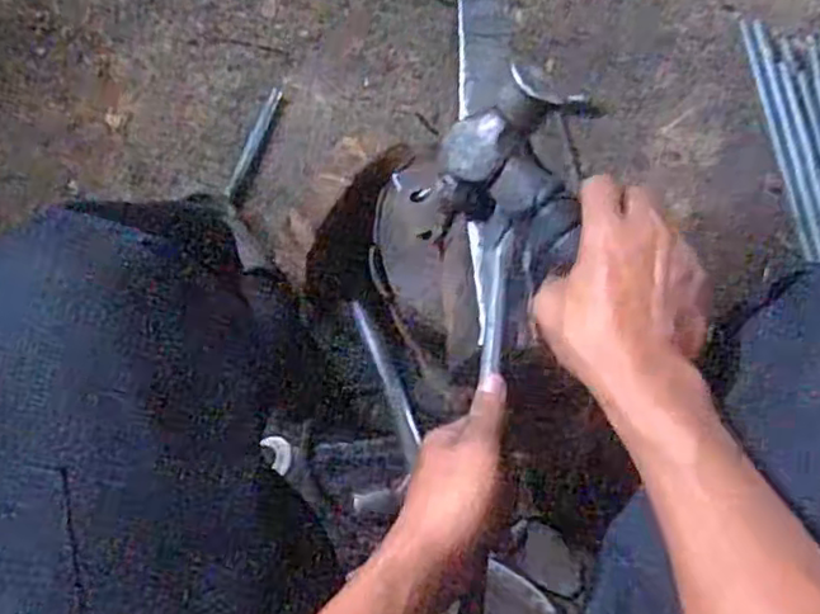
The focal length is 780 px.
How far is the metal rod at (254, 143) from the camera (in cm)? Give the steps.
Opposite edges: (278, 86), (231, 200)
True span: about 14.7 cm
Apparent span = sqrt((278 - 231)^2 + (200 - 86)^2) = 123 px
Distance from the camera = focal length * true span / apparent span = 780 * 14.7 / 123 = 93.2 cm
